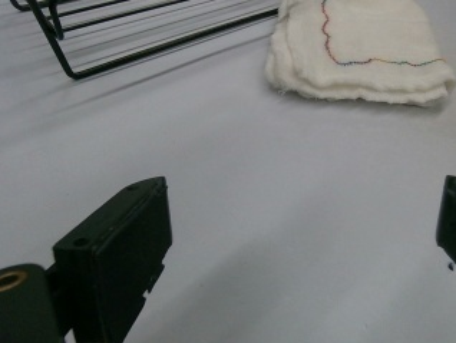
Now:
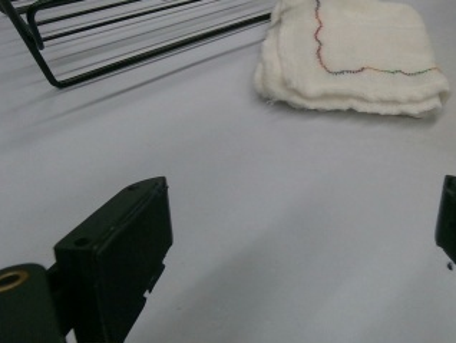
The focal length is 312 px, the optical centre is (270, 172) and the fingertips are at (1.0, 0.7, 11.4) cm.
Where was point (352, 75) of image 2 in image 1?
[360, 66]
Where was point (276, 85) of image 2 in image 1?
[287, 75]
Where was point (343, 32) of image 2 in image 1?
[349, 25]
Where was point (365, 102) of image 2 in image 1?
[373, 92]
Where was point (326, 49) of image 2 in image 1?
[334, 41]
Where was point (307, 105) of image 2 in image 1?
[317, 95]
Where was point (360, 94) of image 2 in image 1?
[369, 83]
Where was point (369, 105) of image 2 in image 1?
[377, 94]
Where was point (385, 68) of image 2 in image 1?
[391, 59]
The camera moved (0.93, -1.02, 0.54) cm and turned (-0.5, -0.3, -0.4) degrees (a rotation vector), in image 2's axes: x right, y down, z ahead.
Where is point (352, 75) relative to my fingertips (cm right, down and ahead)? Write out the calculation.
In image 1: (360, 66)
Lens distortion: small
Without the rotation = (360, 66) rotated by (0.5, 0.3, 0.4) degrees = (363, 63)
Disparity in y = 63 - 75 = -12 px
Pixels from centre = 63 - 172 = -109 px
Depth = (focal length * move down - pixels from centre * move ahead) / disparity = (312 * (-1.02) - (-109) * 0.54) / (-12) = (-318.24 - (-58.86)) / (-12) = -259.38 / (-12) = 21.6 cm
Right of the camera = (x - centre x) * depth / focal length = (352 - 270) * 21.6 / 312 = 5.7 cm
Down from the camera = (y - centre y) * depth / focal length = (75 - 172) * 21.6 / 312 = -6.7 cm
From the fingertips = (right, down, depth) - fingertips = (5.7, -6.7, 21.6) - (1.0, 0.7, 11.4) = (4.7, -7.4, 10.2) cm
Would closing now pinch that exact spot? no
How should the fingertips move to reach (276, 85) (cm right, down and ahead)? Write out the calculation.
In image 1: (287, 75)
Lens distortion: small
Without the rotation = (287, 75) rotated by (0.5, 0.3, 0.4) degrees = (289, 72)
Disparity in x = 289 - 276 = 13 px
Pixels from centre = 289 - 270 = 19 px
Depth = (focal length * move right - pixels from centre * move ahead) / disparity = (312 * 0.93 - 19 * 0.54) / 13 = (290.16 - 10.26) / 13 = 279.9 / 13 = 21.5 cm
Right of the camera = (x - centre x) * depth / focal length = (276 - 270) * 21.5 / 312 = 0.4 cm
Down from the camera = (y - centre y) * depth / focal length = (85 - 172) * 21.5 / 312 = -6.0 cm
From the fingertips = (right, down, depth) - fingertips = (0.4, -6.0, 21.5) - (1.0, 0.7, 11.4) = (-0.6, -6.7, 10.1) cm
Would closing now pinch that exact spot? no
